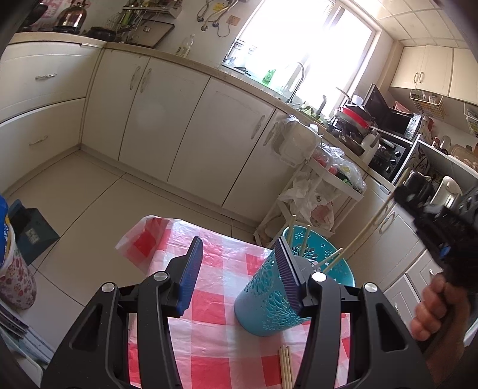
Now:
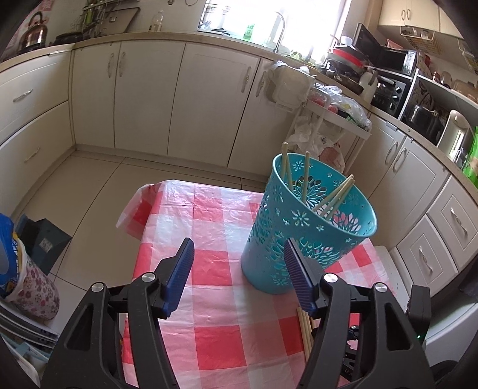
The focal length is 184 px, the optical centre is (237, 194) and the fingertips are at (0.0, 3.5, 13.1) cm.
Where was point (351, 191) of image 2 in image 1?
[339, 262]
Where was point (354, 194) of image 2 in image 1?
[341, 263]
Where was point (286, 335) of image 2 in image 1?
[267, 370]
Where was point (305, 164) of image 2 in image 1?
[305, 235]
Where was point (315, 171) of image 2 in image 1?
[312, 241]
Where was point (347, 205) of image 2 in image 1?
[333, 271]
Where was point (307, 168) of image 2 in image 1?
[306, 239]
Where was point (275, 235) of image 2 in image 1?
[274, 293]
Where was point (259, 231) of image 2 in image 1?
[259, 287]
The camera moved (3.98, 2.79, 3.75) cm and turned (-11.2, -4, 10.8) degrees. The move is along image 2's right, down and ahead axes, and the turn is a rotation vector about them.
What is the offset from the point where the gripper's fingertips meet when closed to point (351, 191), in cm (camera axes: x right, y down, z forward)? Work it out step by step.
Match in image 1: (339, 262)
Lens distortion: too large to triangulate
Depth ~ 20.9 cm
Right of the camera ~ 14.9 cm
Down from the camera ~ -0.4 cm
From the fingertips = (right, down, depth) - fingertips = (14.9, -0.4, 20.9) - (0.0, 3.5, 13.1) = (14.9, -3.9, 7.8) cm
Would closing now pinch that exact spot? no
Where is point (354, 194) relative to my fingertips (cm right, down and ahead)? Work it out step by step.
Match in image 1: (341, 263)
Lens distortion: too large to triangulate
Depth ~ 20.5 cm
Right of the camera ~ 15.2 cm
Down from the camera ~ -0.1 cm
From the fingertips = (right, down, depth) - fingertips = (15.2, -0.1, 20.5) - (0.0, 3.5, 13.1) = (15.2, -3.6, 7.4) cm
Would closing now pinch that exact spot? no
